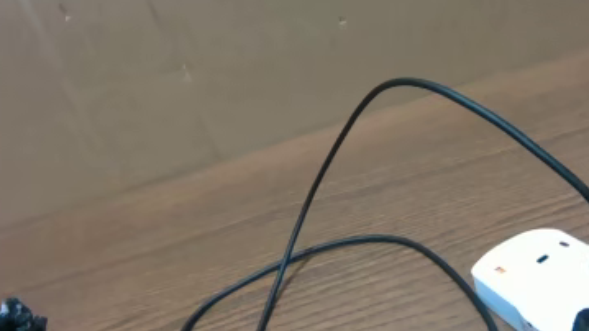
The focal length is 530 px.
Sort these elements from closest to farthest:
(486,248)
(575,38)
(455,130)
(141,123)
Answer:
(486,248) → (455,130) → (575,38) → (141,123)

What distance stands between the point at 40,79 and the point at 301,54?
0.310 metres

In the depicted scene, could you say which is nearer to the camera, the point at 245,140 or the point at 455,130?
the point at 455,130

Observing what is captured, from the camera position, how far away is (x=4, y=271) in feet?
1.996

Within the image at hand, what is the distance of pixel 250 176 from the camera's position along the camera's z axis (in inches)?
23.39

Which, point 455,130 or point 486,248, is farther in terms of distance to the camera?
point 455,130

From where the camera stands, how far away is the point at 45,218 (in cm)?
70.0

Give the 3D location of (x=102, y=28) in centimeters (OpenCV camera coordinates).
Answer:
(-21.6, -15.5, 59.9)

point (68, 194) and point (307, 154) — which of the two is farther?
point (68, 194)

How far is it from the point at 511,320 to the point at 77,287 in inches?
15.65

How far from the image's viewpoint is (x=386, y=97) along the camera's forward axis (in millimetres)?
616

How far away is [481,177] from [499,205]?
0.043m

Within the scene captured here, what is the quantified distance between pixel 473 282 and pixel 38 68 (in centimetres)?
53.6

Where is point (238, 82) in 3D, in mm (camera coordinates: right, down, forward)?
(-64, -97, 617)

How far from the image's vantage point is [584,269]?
0.275 metres

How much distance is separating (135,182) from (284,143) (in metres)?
0.203

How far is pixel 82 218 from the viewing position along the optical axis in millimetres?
656

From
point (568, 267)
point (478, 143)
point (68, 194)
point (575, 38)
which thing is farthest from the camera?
point (68, 194)

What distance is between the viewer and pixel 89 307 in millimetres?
482

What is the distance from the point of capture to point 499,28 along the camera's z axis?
1.870ft

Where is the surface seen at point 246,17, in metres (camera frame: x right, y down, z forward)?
(-0.052, -0.165, 0.583)

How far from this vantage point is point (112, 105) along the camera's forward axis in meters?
0.641

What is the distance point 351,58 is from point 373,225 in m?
0.234
